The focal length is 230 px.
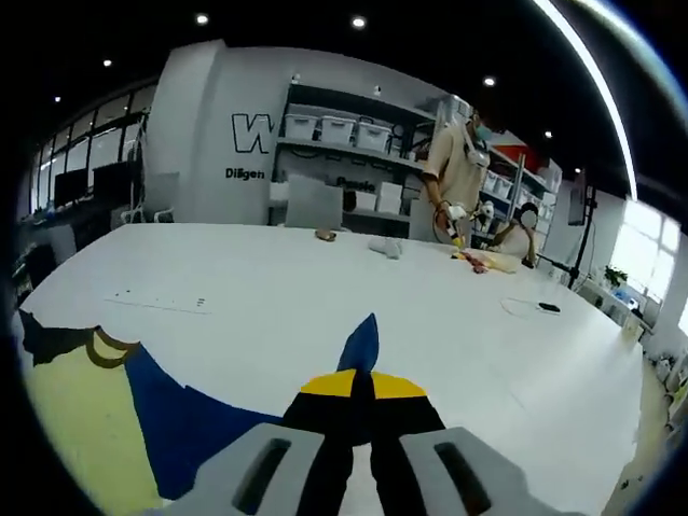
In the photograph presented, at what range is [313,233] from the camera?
83.1 cm

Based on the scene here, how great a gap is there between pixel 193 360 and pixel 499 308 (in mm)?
649

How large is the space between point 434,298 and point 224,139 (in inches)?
83.02

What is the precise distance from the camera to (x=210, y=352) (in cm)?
25.3

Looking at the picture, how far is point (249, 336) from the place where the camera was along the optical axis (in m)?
0.302

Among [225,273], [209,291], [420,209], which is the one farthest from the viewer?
[420,209]

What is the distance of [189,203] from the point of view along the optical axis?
5.882 feet

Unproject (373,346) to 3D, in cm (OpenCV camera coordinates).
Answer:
(1.8, 5.6, 13.5)

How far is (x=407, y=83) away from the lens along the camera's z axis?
1.789 metres

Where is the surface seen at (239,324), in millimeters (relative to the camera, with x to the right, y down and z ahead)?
(-164, 103, 320)

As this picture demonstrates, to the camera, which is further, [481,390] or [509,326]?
[509,326]

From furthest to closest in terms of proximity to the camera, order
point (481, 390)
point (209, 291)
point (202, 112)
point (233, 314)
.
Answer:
point (202, 112)
point (209, 291)
point (233, 314)
point (481, 390)

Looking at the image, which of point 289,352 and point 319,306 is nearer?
point 289,352

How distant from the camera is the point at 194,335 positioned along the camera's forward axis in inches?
10.73

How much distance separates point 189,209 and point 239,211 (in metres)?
0.575

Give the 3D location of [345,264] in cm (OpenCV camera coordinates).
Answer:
(0.4, 1.7, 60.0)

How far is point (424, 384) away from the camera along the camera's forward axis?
10.13 inches

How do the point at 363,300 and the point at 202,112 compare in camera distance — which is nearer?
the point at 363,300

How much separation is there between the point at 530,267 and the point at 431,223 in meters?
0.615

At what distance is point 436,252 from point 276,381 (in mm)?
765

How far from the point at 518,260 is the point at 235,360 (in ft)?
4.401

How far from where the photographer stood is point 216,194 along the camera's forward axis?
1814 millimetres

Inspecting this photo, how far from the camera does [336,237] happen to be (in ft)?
2.691
